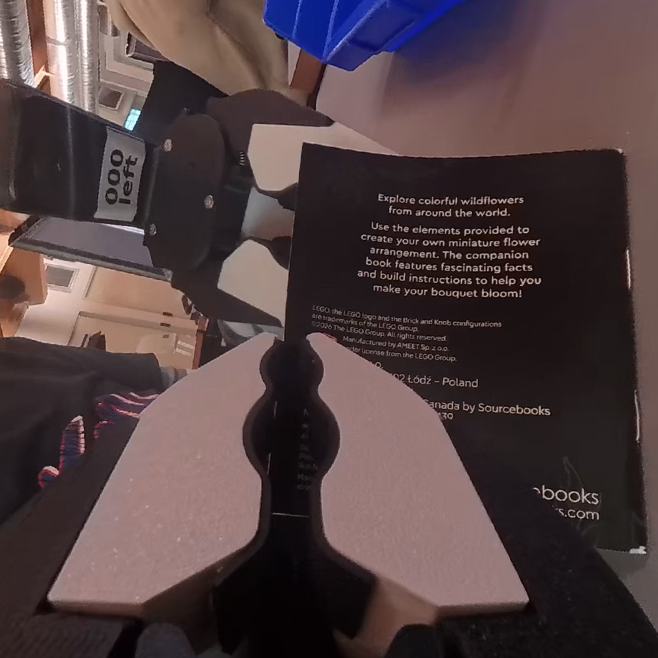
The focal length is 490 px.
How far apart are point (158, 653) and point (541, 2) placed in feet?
0.891

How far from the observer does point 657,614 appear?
0.123m

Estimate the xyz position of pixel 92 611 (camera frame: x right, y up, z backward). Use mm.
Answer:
(-31, -36, -58)

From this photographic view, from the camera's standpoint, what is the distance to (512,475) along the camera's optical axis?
0.278 feet

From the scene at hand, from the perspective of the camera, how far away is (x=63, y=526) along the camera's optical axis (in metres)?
0.069

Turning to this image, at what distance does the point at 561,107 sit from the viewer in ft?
0.662

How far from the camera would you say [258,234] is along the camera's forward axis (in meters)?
0.243

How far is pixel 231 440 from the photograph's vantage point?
88mm

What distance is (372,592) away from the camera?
0.065 meters

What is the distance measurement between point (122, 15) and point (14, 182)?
97.8 centimetres

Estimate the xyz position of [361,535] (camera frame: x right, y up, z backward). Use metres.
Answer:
(0.004, -0.031, -0.071)

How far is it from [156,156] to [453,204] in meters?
0.156

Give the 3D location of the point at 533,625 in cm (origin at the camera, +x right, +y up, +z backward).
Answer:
(2.5, -3.8, -6.1)

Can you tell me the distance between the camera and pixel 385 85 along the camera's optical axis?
415mm

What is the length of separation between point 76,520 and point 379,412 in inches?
2.23

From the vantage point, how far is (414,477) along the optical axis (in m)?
0.083
